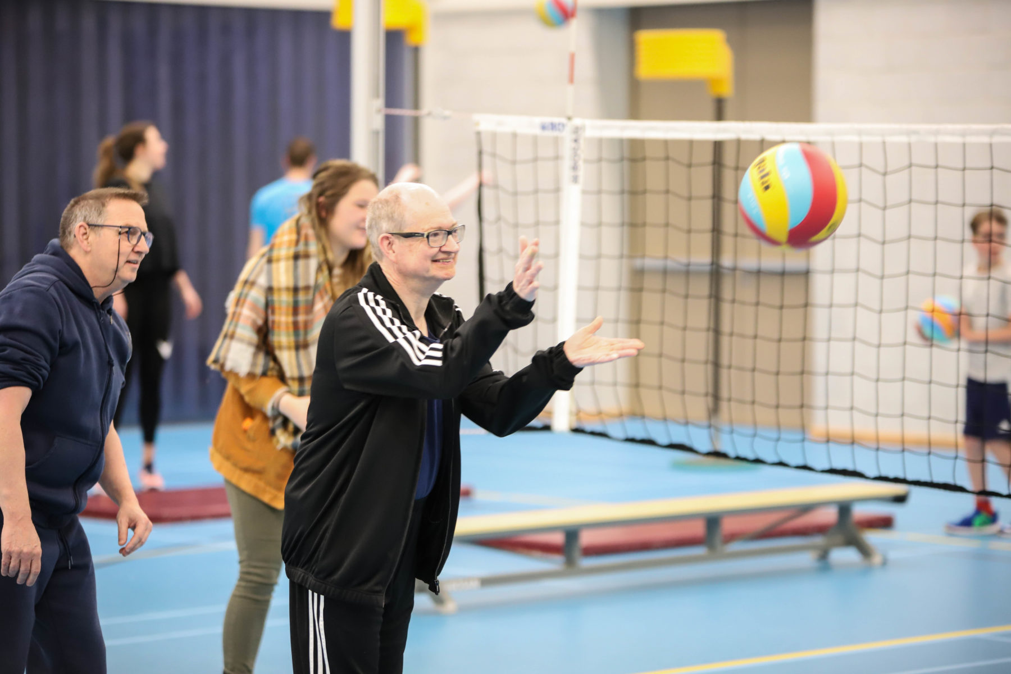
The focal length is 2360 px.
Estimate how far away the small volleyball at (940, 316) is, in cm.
1222.7
